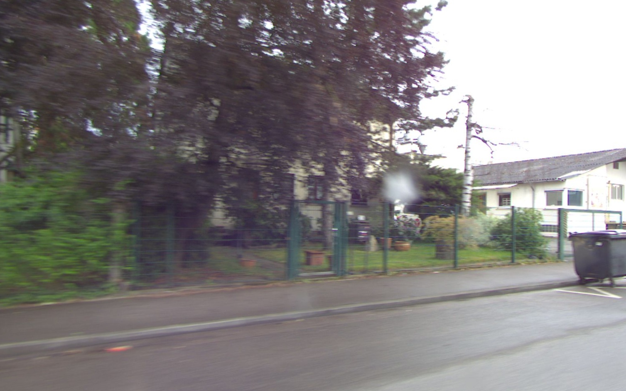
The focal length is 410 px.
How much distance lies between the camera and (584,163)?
28.0 metres

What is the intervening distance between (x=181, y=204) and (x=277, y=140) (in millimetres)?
2742

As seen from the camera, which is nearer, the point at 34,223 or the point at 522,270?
the point at 34,223

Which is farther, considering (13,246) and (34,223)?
(34,223)

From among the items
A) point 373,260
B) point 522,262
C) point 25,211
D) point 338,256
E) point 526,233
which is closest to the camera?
point 25,211

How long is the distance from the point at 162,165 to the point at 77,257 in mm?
2068

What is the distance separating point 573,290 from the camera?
28.3ft

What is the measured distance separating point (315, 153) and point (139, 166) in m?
3.47

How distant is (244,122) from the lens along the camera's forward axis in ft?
23.1

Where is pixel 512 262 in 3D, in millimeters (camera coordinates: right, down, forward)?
(5971, 1915, 12104)

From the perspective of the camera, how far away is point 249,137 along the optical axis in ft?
24.0

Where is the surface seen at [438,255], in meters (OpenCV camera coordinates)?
(3.90, 1.79, 12.68)

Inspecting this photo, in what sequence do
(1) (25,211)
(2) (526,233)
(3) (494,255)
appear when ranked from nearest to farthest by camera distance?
(1) (25,211)
(3) (494,255)
(2) (526,233)

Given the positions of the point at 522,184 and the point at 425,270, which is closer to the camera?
the point at 425,270

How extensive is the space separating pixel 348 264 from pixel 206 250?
11.1ft

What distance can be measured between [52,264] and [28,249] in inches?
16.8

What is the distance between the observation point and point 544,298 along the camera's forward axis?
7828mm

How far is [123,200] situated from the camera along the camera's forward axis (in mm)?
7497

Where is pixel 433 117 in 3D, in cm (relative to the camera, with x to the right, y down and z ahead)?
(428, -264, 1453)

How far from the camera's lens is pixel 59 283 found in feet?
22.7

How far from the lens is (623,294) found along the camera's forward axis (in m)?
8.01

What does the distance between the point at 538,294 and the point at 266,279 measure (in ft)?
18.0

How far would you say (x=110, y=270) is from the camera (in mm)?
7053
